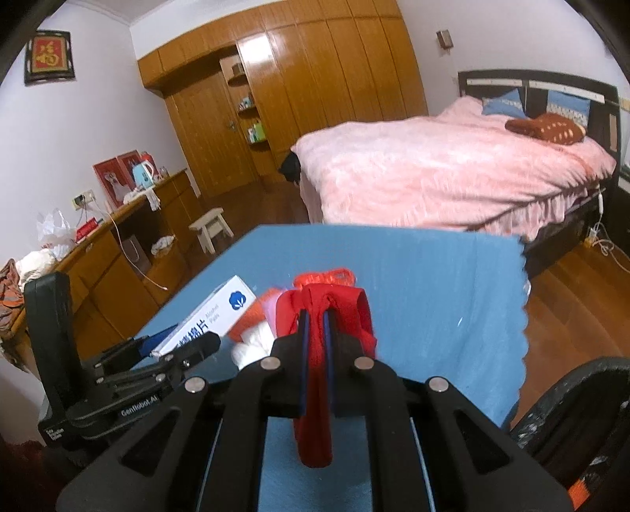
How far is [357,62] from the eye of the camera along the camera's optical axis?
2.305m

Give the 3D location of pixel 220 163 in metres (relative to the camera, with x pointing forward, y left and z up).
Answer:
(3.258, 1.452, 1.438)

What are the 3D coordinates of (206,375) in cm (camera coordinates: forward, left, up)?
(27.1, 14.6, -15.6)

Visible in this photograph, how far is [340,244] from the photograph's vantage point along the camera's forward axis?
17.48 inches

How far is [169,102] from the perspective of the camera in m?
2.588

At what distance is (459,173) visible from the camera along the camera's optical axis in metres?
0.569

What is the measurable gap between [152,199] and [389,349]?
1.631m

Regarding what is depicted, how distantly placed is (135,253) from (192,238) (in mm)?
773

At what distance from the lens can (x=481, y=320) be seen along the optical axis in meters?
0.228

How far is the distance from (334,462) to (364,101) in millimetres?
3378

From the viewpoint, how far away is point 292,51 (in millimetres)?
2133

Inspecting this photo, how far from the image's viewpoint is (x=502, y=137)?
0.825 metres

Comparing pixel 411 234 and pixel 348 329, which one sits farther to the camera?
pixel 411 234

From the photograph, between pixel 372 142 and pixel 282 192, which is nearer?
pixel 372 142

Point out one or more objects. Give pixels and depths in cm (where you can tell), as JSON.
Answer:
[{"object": "pink scrap", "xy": [272, 307]}, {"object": "low sideboard", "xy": [117, 252], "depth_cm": 94.9}, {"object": "red cloth", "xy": [319, 354]}, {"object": "wooden wardrobe", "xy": [315, 98], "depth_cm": 253.5}, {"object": "black trash bag", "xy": [570, 413]}]

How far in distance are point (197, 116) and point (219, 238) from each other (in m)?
2.297

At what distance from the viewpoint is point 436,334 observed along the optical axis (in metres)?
0.238

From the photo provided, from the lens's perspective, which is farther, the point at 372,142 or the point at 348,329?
the point at 372,142
